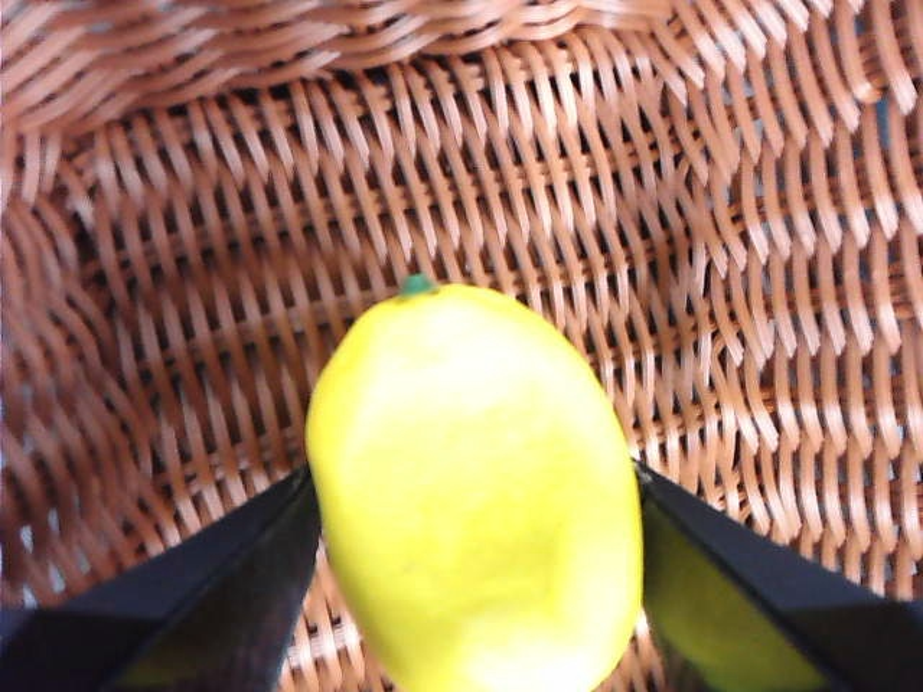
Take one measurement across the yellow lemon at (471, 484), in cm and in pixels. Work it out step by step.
True span ≈ 5.3 cm
Edges: (316, 484), (636, 484)
Span in pixels = 636 - 316 = 320 px
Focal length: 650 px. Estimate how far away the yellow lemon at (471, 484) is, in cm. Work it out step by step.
Distance from the camera = focal length × true span / span in pixels = 650 × 5.3 / 320 = 10.8 cm
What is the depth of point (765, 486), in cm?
15.9
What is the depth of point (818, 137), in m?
0.134
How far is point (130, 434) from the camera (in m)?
0.138
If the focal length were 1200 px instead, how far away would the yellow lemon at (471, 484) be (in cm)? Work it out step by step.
Distance from the camera = focal length × true span / span in pixels = 1200 × 5.3 / 320 = 19.9 cm
